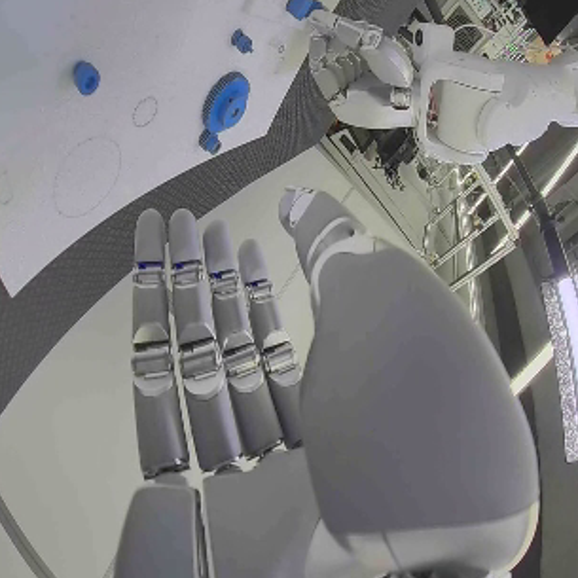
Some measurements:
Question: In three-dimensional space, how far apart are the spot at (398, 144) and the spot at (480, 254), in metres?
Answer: 1.574

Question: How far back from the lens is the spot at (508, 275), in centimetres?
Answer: 201.2

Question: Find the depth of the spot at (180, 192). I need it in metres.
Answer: 0.342

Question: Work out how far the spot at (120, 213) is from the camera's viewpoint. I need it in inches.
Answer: 10.0

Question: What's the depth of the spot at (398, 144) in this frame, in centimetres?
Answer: 168.0

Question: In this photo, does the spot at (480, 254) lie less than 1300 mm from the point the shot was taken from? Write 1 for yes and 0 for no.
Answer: 0

